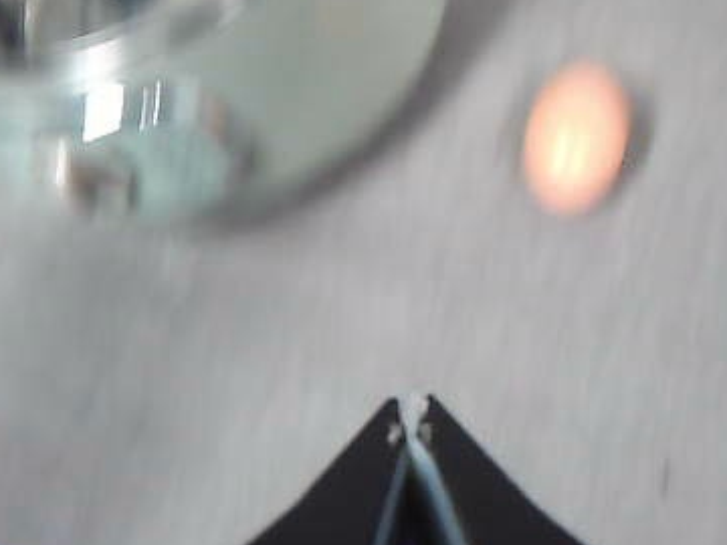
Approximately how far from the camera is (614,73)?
0.412 meters

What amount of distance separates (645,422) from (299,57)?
0.194 meters

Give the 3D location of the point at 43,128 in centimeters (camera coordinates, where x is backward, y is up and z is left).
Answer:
(-34.3, 5.4, 11.8)

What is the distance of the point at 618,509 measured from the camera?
34.4cm

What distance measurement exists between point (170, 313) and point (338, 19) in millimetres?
169

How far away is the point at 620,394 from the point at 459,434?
26.0cm

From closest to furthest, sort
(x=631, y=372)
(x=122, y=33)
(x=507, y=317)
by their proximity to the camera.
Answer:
(x=122, y=33) → (x=631, y=372) → (x=507, y=317)

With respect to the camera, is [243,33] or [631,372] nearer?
[243,33]

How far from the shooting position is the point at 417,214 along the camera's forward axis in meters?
0.417

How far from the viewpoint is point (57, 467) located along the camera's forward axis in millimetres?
426

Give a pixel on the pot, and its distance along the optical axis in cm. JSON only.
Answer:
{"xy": [293, 25], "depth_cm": 33.3}

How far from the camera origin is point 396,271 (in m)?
0.410

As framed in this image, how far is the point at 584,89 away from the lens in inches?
15.04

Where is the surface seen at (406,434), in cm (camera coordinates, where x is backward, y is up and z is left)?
(-11.5, -2.1, -0.6)

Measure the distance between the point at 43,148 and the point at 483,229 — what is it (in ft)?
0.605

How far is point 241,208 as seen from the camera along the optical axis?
1.356ft

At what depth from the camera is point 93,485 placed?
0.417 m

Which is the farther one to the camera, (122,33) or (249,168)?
(249,168)
